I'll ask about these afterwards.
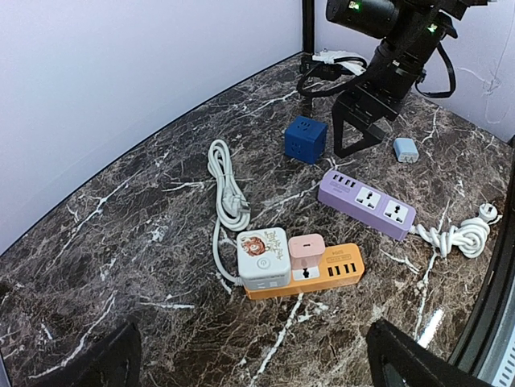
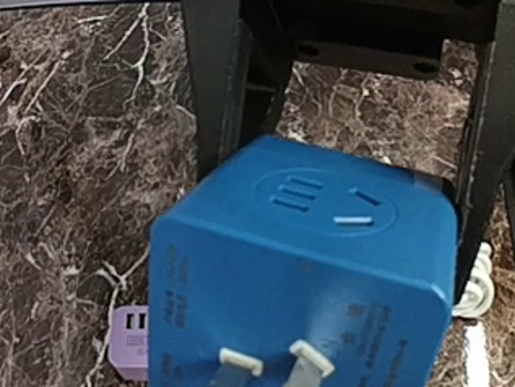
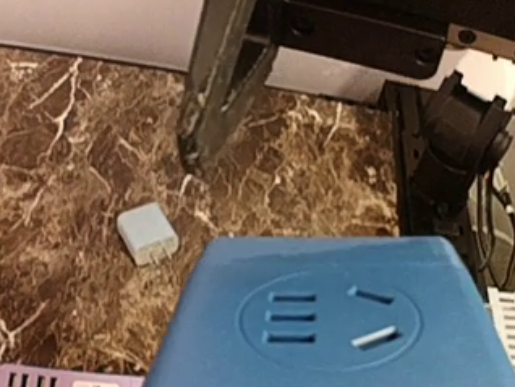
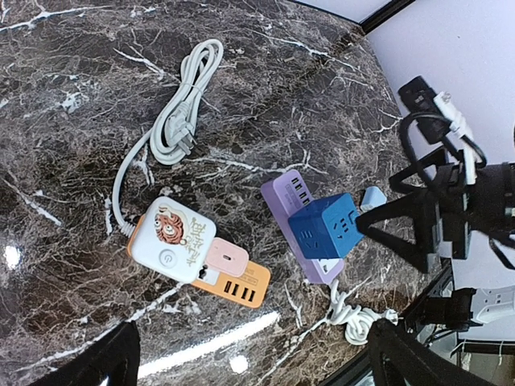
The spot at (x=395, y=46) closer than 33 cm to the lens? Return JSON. {"estimate": false}
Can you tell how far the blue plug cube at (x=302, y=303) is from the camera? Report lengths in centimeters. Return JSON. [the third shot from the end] {"estimate_cm": 10}
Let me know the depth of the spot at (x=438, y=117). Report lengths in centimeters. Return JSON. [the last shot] {"estimate_cm": 17}
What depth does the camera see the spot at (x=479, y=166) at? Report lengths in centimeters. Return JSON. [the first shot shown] {"estimate_cm": 45}
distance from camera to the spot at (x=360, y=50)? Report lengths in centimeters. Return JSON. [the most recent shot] {"estimate_cm": 60}
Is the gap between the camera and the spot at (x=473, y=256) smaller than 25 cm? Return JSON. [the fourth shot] {"estimate": false}
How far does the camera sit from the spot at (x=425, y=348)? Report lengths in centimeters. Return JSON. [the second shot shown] {"estimate_cm": 10}
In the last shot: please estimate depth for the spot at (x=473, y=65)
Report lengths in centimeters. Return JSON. {"estimate_cm": 47}
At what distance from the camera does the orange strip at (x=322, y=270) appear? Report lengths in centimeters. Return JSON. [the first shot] {"estimate_cm": 34}
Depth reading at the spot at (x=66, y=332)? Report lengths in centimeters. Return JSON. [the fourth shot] {"estimate_cm": 21}
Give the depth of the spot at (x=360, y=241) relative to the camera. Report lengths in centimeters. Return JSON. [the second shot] {"estimate_cm": 10}
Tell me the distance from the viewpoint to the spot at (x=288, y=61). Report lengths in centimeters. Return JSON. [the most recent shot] {"estimate_cm": 45}
